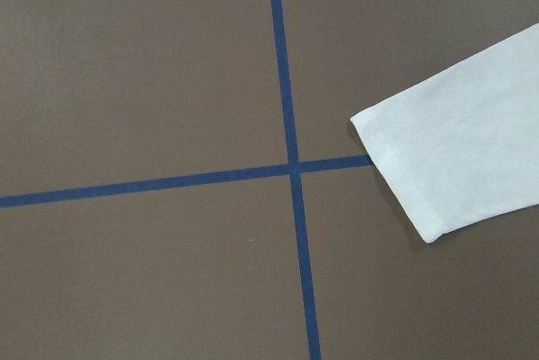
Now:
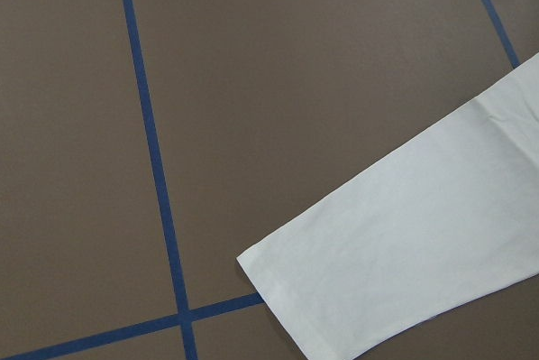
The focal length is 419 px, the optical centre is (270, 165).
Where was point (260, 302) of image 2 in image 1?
[369, 164]
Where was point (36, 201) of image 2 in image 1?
[160, 44]
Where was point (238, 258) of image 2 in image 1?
[352, 118]
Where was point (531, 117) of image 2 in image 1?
out of view
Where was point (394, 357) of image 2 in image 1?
[500, 234]
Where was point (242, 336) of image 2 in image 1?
[349, 193]
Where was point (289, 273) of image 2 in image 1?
[402, 140]
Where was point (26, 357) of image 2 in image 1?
[150, 184]
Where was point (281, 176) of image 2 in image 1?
[405, 41]
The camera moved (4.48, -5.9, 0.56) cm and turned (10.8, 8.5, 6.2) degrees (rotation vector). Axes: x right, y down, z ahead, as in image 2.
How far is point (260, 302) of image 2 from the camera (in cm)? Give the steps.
In image 1: (369, 164)
Lens distortion: small
Corrected for the turn = (369, 164) rotated by (-10.8, -8.5, -6.2) degrees = (310, 236)
Shift in y = 236 − 302 = -66 px
Pixels from centre = 236 − 165 = 71 px
Depth = (focal length × move down − pixels from centre × move ahead) / shift = (419 × (-5.9) − 71 × 0.56) / (-66) = (-2472.1 − 39.76) / (-66) = -2511.86 / (-66) = 38.1 cm
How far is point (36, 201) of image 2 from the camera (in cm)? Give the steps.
In image 1: (160, 44)
Lens distortion: small
Corrected for the turn = (160, 44) rotated by (-10.8, -8.5, -6.2) degrees = (87, 138)
Shift in y = 138 − 201 = -63 px
Pixels from centre = 138 − 165 = -27 px
Depth = (focal length × move down − pixels from centre × move ahead) / shift = (419 × (-5.9) − (-27) × 0.56) / (-63) = (-2472.1 − (-15.12)) / (-63) = -2456.98 / (-63) = 39.0 cm
